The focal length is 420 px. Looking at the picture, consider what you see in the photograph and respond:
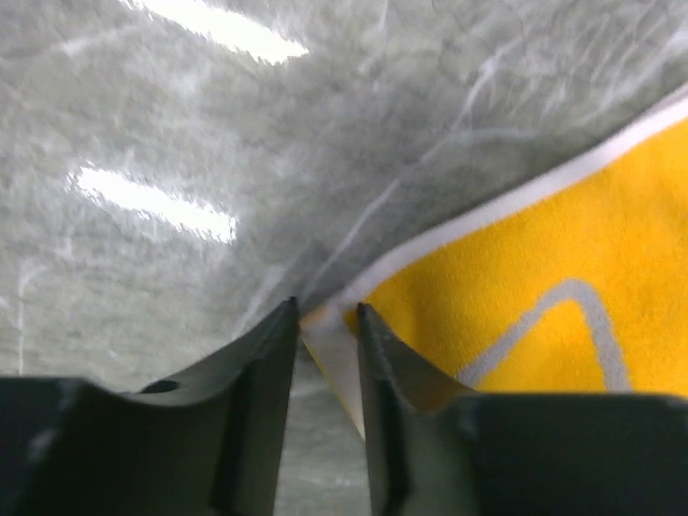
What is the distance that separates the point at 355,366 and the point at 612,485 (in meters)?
0.13

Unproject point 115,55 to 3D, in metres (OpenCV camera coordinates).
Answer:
(-0.065, -0.059, 0.119)

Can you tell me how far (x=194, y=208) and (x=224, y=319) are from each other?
0.04 meters

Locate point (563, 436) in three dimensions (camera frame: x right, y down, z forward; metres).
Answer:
(0.017, 0.013, 0.032)

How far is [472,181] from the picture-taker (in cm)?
14.2

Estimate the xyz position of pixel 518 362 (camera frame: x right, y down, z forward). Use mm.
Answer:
(63, 37, 151)

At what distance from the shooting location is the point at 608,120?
13.8cm

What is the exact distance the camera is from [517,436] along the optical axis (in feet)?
0.10

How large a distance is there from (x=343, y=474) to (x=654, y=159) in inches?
6.70

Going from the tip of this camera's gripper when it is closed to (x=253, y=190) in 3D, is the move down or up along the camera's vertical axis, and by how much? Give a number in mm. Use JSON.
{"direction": "up", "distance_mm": 40}

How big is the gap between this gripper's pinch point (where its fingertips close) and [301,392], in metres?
0.04

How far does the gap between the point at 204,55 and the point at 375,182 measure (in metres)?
0.06

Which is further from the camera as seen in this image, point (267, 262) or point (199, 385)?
point (267, 262)

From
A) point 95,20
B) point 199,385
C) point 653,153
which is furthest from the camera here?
point 653,153

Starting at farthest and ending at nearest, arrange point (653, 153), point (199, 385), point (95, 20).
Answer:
point (653, 153) → point (95, 20) → point (199, 385)

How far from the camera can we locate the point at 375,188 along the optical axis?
14.0cm

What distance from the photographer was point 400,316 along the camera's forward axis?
14.9cm

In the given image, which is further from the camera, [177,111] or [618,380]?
[618,380]

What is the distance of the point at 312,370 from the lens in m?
0.16

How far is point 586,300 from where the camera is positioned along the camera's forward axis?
14.8 cm

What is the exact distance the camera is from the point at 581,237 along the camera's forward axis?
0.14 m

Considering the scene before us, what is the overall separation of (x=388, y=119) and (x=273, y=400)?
0.09 metres

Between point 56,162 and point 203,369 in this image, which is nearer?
point 203,369

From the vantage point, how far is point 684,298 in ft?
0.48

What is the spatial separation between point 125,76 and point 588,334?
0.17m

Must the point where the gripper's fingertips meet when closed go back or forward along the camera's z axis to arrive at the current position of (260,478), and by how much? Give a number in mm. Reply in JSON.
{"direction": "back", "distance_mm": 61}

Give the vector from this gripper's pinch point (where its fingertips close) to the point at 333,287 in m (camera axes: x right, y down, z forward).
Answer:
(0.003, -0.008, 0.002)
